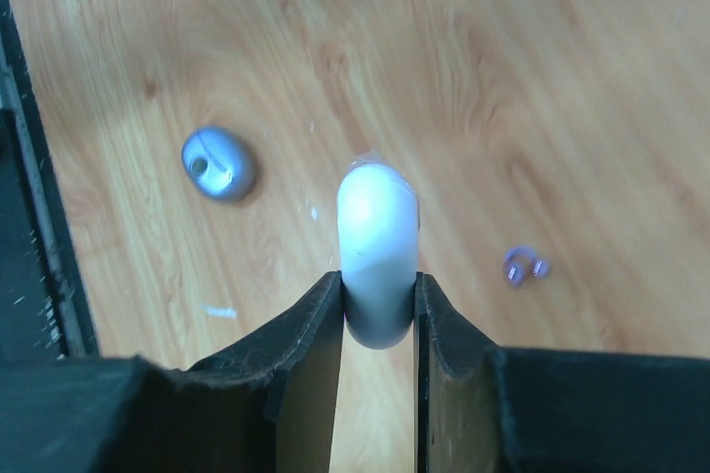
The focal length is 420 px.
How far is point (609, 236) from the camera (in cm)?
27.6
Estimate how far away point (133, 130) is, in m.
0.371
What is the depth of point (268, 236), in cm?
32.8
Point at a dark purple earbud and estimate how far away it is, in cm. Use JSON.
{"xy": [526, 265], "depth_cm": 28.3}
